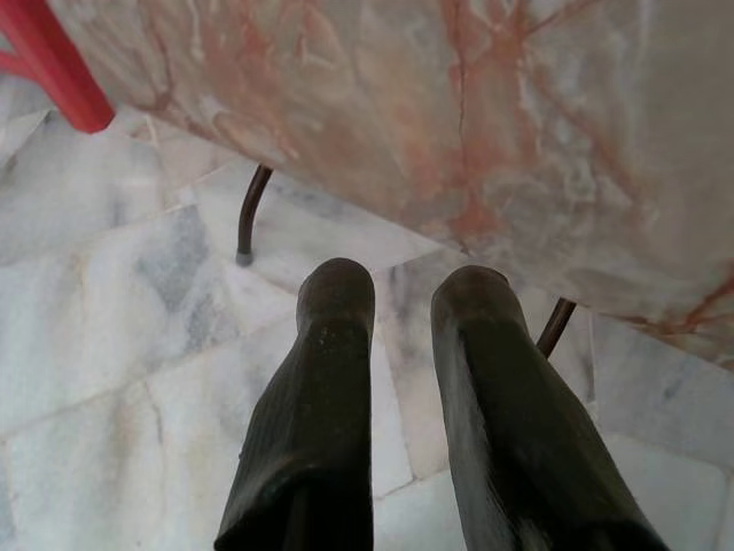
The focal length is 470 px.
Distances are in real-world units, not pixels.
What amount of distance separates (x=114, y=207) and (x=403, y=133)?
61.9cm

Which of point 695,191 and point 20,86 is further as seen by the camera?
point 20,86

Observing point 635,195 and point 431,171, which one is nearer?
point 635,195

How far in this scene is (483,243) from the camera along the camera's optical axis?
0.474 metres

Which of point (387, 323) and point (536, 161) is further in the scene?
point (387, 323)

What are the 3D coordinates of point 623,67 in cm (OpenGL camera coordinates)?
(15.1, 12.2, -27.5)

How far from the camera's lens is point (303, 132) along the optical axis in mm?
468

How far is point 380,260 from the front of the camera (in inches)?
29.80

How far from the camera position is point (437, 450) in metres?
0.635

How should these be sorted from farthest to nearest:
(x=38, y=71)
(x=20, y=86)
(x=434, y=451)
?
(x=20, y=86) > (x=38, y=71) > (x=434, y=451)

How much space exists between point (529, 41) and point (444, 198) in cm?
17.6

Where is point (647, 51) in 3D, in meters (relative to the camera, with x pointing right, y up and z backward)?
(0.158, 0.126, -0.262)

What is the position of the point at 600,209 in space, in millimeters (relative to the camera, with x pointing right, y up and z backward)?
(183, 49, -369)

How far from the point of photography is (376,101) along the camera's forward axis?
388mm

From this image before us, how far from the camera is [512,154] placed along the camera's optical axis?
0.367 meters

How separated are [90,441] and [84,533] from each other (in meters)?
0.115

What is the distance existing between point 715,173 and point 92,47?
62.2 cm

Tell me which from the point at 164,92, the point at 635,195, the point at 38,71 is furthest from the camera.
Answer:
the point at 38,71

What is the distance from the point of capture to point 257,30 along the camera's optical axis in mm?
387

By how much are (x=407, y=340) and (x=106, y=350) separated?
460 mm

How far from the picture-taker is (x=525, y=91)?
1.041 ft

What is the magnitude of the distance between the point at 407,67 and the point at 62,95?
74.5 centimetres

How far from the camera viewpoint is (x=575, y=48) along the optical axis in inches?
11.00
